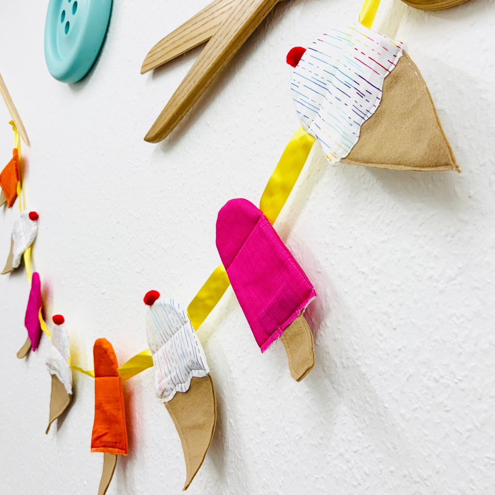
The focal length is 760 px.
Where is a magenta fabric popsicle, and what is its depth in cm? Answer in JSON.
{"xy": [261, 270], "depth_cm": 48.8}
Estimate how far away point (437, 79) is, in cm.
43.4
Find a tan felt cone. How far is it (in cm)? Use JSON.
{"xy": [404, 127], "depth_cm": 41.6}
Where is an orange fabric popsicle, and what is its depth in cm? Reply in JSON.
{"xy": [108, 403], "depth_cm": 65.1}
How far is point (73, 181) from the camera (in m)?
0.799
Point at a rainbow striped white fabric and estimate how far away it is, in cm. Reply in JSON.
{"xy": [342, 84], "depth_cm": 44.4}
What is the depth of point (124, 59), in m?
0.723
